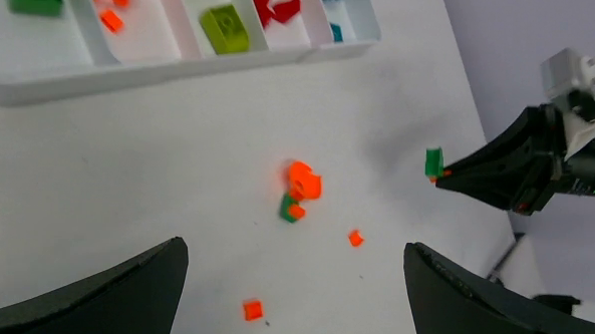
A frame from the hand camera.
From the orange plastic brick near (108,17), the jaws are off to the right as seen in the photo.
To line up with the white tray near (44,58), the gripper should sidestep left.
